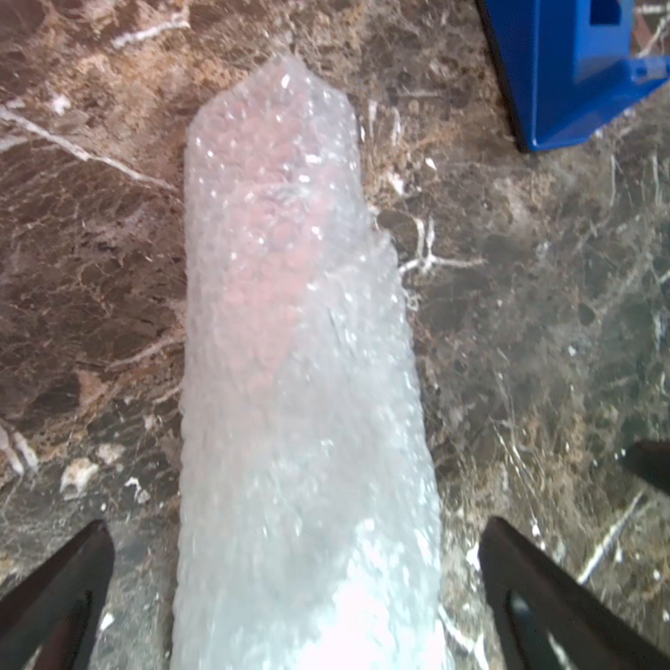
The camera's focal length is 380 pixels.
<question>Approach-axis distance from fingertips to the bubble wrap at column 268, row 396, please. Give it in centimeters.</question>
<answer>3.6 centimeters</answer>
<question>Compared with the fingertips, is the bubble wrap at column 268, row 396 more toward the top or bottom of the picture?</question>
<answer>top</answer>
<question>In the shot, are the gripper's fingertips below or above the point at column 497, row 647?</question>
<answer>above</answer>
